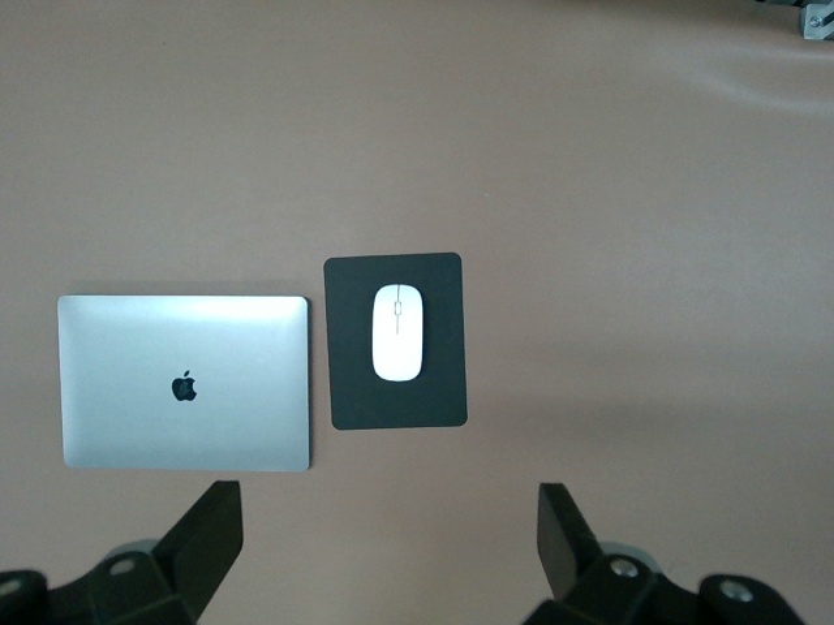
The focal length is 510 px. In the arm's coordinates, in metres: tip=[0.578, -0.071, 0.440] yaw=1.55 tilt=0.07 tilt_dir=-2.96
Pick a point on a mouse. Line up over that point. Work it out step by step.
Mouse: at (398, 302)
Going straight down, the gripper lands at: (418, 364)
Gap right in the picture ≈ -0.023 m
Gap up in the picture ≈ 0.073 m
Picture right, in the arm's axes = (cos(yaw), sin(yaw)) = (cos(1.55), sin(1.55)) = (0.021, 1.000)
Picture up, in the arm's axes = (-sin(yaw), cos(yaw)) = (-1.000, 0.021)
Move = gap right × picture right + gap up × picture up = -0.023 × (0.021, 1.000) + 0.073 × (-1.000, 0.021) = (-0.073, -0.021) m
Target = tip + move = (0.578, -0.071) + (-0.073, -0.021) = (0.505, -0.092) m
Length of the move = √((-0.073)² + (-0.021)²) = 0.076 m
Lined up before the move (within 0.02 m)? 0.076 ≥ 0.02, so no
